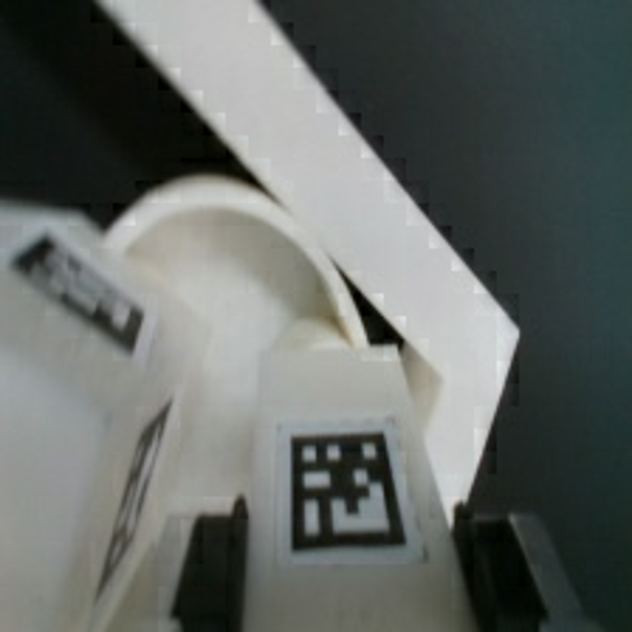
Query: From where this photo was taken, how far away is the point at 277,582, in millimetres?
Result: 69 mm
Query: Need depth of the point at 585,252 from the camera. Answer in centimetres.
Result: 18 cm
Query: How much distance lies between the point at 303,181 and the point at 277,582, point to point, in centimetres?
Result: 7 cm
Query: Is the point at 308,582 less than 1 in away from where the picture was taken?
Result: Nope
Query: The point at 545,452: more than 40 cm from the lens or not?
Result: Nope
